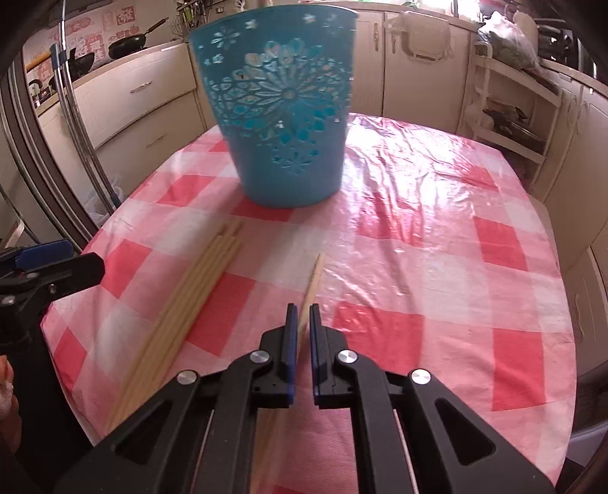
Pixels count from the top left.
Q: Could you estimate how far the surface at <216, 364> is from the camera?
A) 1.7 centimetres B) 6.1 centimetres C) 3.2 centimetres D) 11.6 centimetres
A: D
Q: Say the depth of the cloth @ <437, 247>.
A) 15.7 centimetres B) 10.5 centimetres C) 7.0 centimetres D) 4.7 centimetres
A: A
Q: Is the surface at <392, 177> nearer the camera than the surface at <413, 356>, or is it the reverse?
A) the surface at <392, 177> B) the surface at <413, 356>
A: B
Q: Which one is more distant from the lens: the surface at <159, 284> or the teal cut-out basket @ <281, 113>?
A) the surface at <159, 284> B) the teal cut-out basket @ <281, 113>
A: A
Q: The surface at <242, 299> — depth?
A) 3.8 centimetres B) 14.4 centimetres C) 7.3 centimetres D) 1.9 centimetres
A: B
